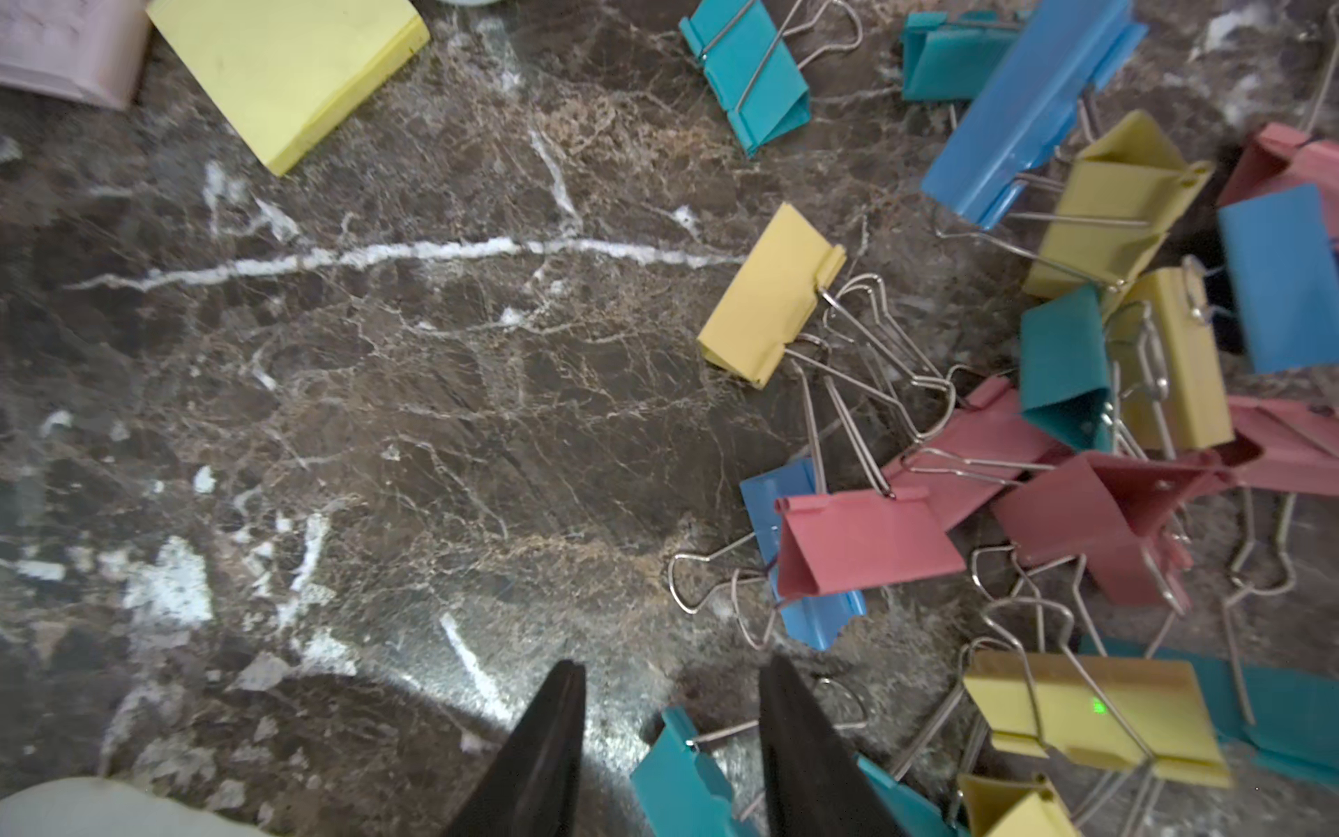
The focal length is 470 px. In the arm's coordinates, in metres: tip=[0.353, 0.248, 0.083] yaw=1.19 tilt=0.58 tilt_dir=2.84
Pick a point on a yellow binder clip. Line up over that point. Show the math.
Yellow binder clip: pixel (1132, 178)
Where the gripper would land: (677, 598)
Gap right in the picture ≈ 0.117 m
Gap up in the picture ≈ 0.111 m
Picture right, in the arm's axes = (cos(yaw), sin(yaw)) = (cos(1.19), sin(1.19)) = (0.372, 0.928)
Picture up, in the arm's axes = (-sin(yaw), cos(yaw)) = (-0.928, 0.372)
Move = gap right × picture right + gap up × picture up = 0.117 × (0.372, 0.928) + 0.111 × (-0.928, 0.372) = (-0.059, 0.150) m
Goal = tip + move = (0.353, 0.248) + (-0.059, 0.150) = (0.294, 0.398) m
Length of the move = √((-0.059)² + 0.150²) = 0.161 m
Lined up already (within 0.02 m)? 0.161 ≥ 0.02, so no
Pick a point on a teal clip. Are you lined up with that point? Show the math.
Teal clip: pixel (1062, 367)
Where the gripper would land: (677, 598)
Gap right in the picture ≈ 0.110 m
Gap up in the picture ≈ 0.069 m
Picture right, in the arm's axes = (cos(yaw), sin(yaw)) = (cos(1.19), sin(1.19)) = (0.372, 0.928)
Picture up, in the arm's axes = (-sin(yaw), cos(yaw)) = (-0.928, 0.372)
Move = gap right × picture right + gap up × picture up = 0.110 × (0.372, 0.928) + 0.069 × (-0.928, 0.372) = (-0.023, 0.128) m
Goal = tip + move = (0.353, 0.248) + (-0.023, 0.128) = (0.330, 0.376) m
Length of the move = √((-0.023)² + 0.128²) = 0.130 m
Lined up (within 0.02 m)? 0.130 ≥ 0.02, so no
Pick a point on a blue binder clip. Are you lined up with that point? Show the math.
Blue binder clip: pixel (1076, 42)
Where the gripper would land: (677, 598)
Gap right in the picture ≈ 0.097 m
Gap up in the picture ≈ 0.137 m
Picture right, in the arm's axes = (cos(yaw), sin(yaw)) = (cos(1.19), sin(1.19)) = (0.372, 0.928)
Picture up, in the arm's axes = (-sin(yaw), cos(yaw)) = (-0.928, 0.372)
Move = gap right × picture right + gap up × picture up = 0.097 × (0.372, 0.928) + 0.137 × (-0.928, 0.372) = (-0.091, 0.141) m
Goal = tip + move = (0.353, 0.248) + (-0.091, 0.141) = (0.262, 0.389) m
Length of the move = √((-0.091)² + 0.141²) = 0.168 m
Lined up (within 0.02 m)? 0.168 ≥ 0.02, so no
